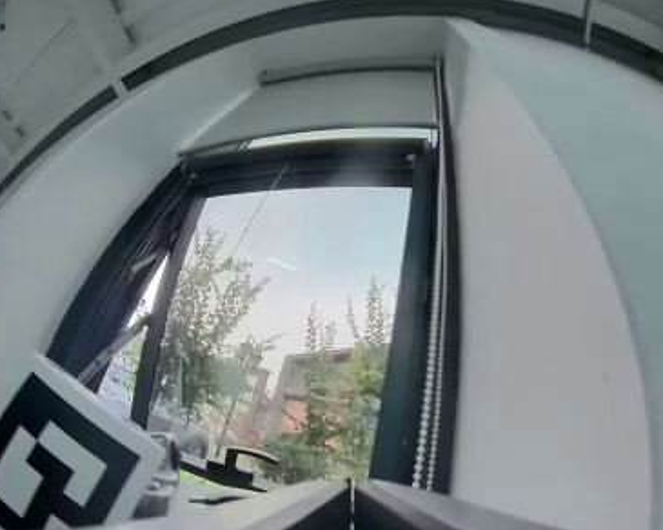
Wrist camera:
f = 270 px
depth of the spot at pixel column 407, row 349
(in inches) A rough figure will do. Around 12 inches.
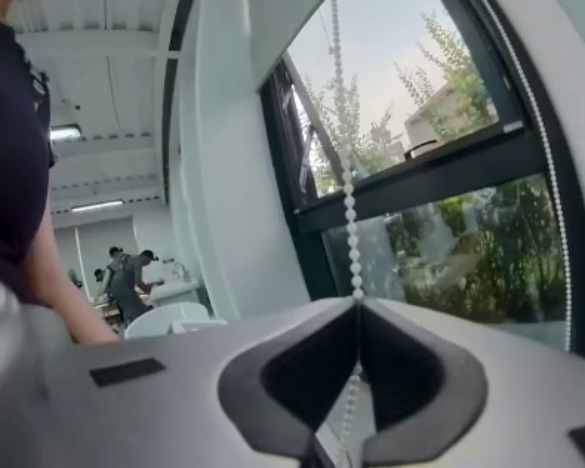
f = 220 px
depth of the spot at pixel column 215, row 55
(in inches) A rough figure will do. Around 29 inches.
